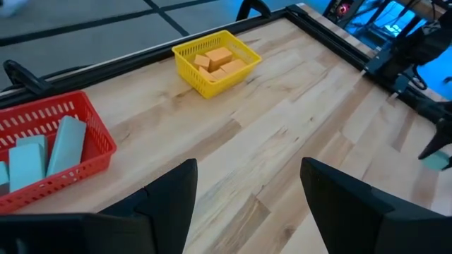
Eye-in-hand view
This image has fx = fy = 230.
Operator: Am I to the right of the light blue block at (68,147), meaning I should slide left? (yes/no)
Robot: Yes.
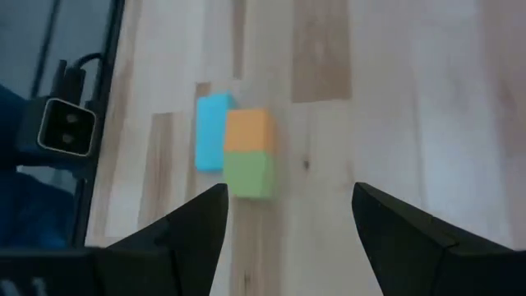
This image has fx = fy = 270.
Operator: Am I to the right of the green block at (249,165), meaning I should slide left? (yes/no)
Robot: Yes.
